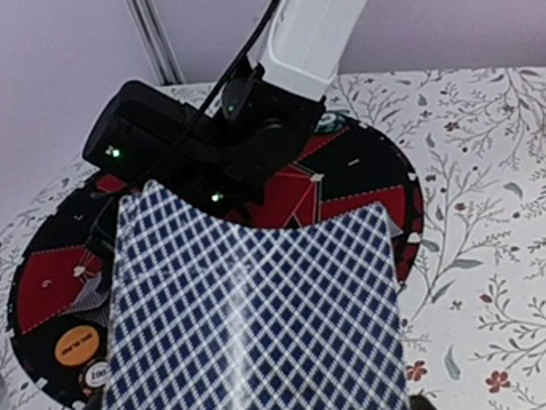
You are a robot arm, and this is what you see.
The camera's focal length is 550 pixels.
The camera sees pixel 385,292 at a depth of 10.4 cm.
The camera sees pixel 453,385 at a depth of 37.2 cm.
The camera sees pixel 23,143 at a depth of 73.4 cm.
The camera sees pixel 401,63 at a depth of 81.8 cm.
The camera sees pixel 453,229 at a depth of 49.1 cm.
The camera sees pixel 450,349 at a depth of 39.6 cm.
